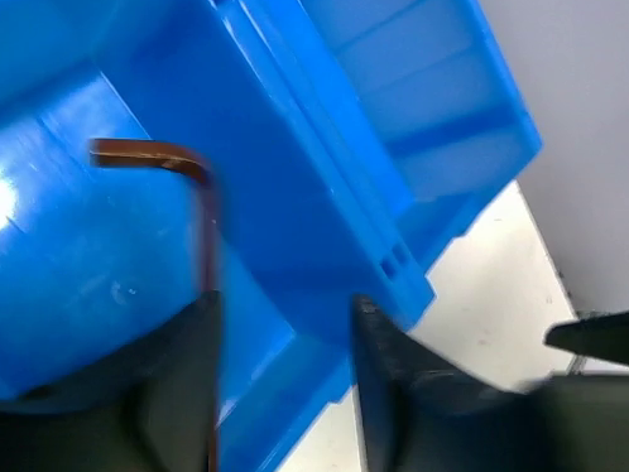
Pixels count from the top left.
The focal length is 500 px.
Q: For this image, determine the depth of the spot at pixel (155, 9). Answer in a sentence.
A: From the viewpoint of this photo, the spot at pixel (155, 9) is 8.0 in away.
Q: Less than 29 in between the lens and the spot at pixel (379, 34)? (yes/no)
A: yes
Q: For this image, determine the depth of the spot at pixel (427, 236). Answer in a sentence.
A: From the lens, the spot at pixel (427, 236) is about 13.7 in away.
